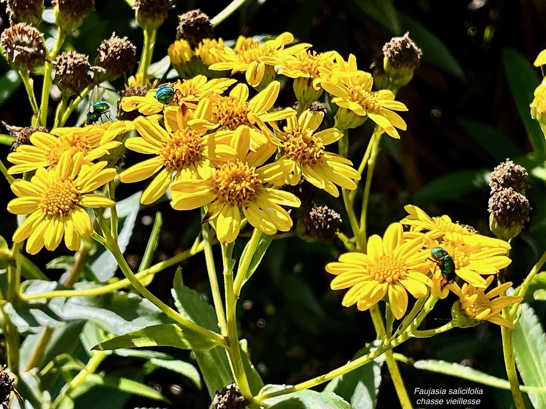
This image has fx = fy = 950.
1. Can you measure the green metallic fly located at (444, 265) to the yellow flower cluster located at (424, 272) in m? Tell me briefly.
Straight line: 0.005 metres.
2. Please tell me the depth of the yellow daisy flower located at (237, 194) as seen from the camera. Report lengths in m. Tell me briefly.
0.216 metres from the camera.
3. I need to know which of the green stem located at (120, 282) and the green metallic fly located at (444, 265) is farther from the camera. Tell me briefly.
The green stem.
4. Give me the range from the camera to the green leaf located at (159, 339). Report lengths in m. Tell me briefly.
Roughly 0.228 metres from the viewpoint.
